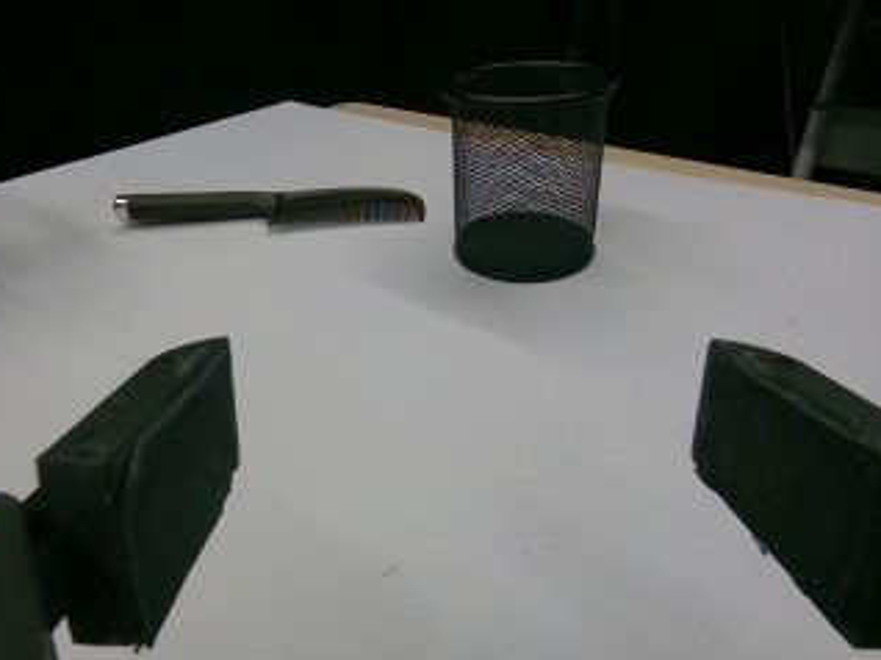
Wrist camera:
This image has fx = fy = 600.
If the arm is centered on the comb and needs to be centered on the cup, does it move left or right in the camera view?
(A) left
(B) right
B
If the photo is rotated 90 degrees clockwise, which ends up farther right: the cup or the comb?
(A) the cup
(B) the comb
A
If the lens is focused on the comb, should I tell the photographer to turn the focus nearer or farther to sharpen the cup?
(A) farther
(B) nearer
B
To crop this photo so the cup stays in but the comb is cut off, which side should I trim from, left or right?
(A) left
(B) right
A
